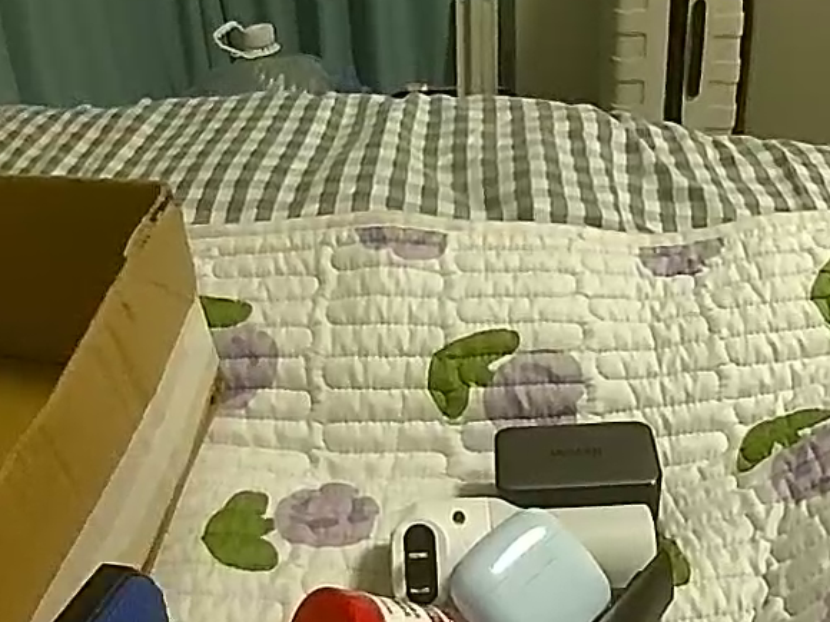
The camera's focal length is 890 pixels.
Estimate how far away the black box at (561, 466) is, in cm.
35.4
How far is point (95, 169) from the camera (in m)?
0.511
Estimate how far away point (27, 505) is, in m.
0.224
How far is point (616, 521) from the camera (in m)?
0.323
